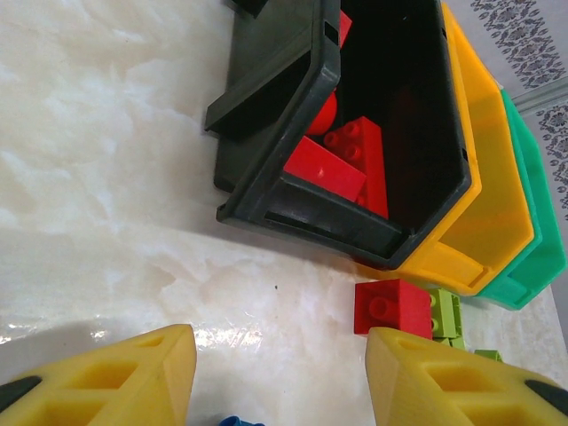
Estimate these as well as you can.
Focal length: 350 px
Does going left move the gripper away from the yellow bin at 485,230?
[a] Yes
[b] No
a
Which horizontal direction does the yellow bin at 485,230 take toward the black bin at 391,74 in this image, right or left?
[a] left
[b] right
a
In the frame, which way do you look from the yellow bin at 485,230 to find the black bin at 391,74: down or up?
[a] down
[b] up
b
